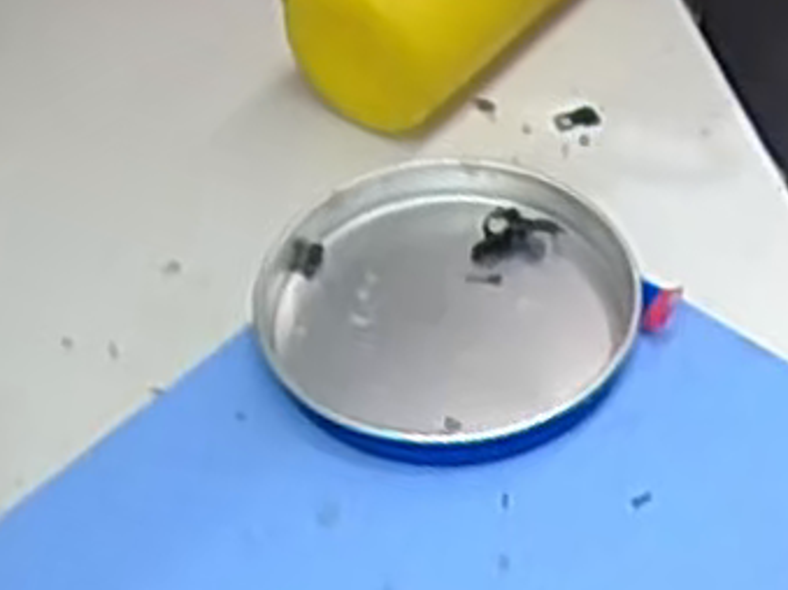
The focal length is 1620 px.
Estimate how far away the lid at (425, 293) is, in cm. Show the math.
Endpoints: (252, 306), (645, 306)
Physical size ≈ 7.0 cm
Apparent size = 645 - 252 = 393 px
Distance = focal length · physical size / apparent size = 1620 · 7.0 / 393 = 28.9 cm
